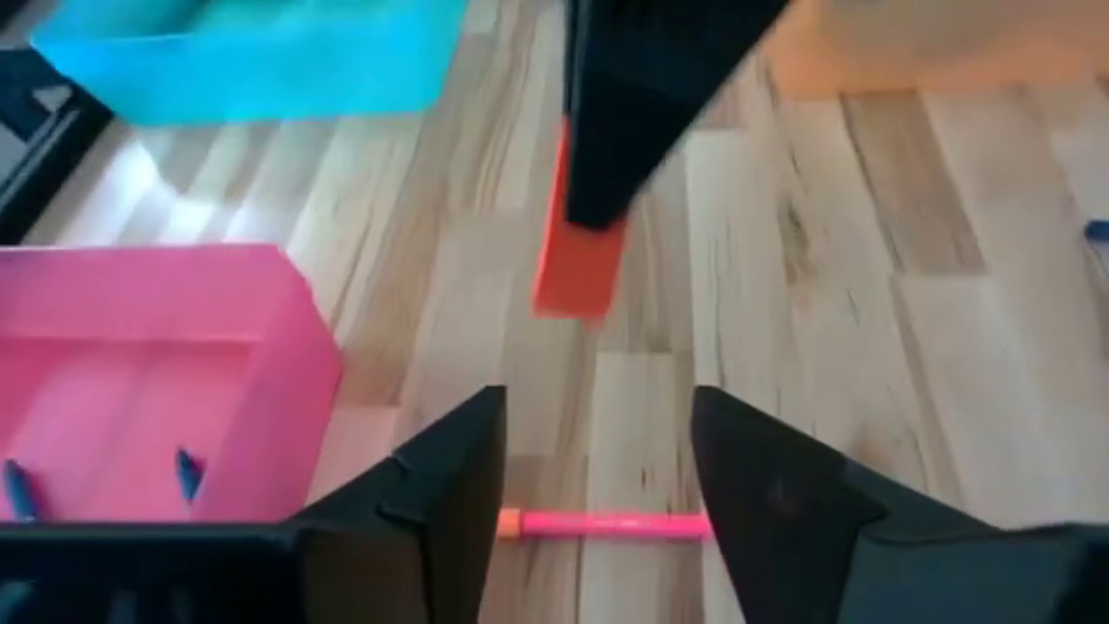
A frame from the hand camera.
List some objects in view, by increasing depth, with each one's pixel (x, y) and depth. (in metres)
1. pink marker: [512, 524]; 0.216 m
2. blue pen: [189, 472]; 0.248 m
3. pink plastic bin: [137, 383]; 0.281 m
4. blue plastic bin: [149, 61]; 0.351 m

